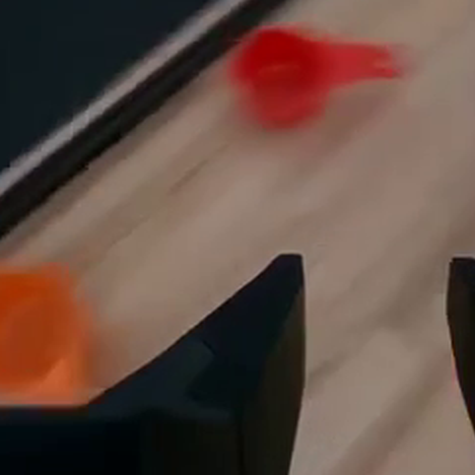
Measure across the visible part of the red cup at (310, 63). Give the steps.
True size ~ 6.8 cm
Edge pixels: (292, 28), (329, 100)
Apparent size = sqrt((329 - 292)**2 + (100 - 28)**2) = 81 px
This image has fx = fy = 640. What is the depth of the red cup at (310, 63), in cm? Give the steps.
Depth = focal length * true size / apparent size = 640 * 6.8 / 81 = 53.7 cm
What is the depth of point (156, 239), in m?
0.488
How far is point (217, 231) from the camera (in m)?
0.492
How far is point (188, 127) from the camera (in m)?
0.523
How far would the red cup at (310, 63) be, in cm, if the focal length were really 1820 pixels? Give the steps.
Depth = focal length * true size / apparent size = 1820 * 6.8 / 81 = 152.8 cm
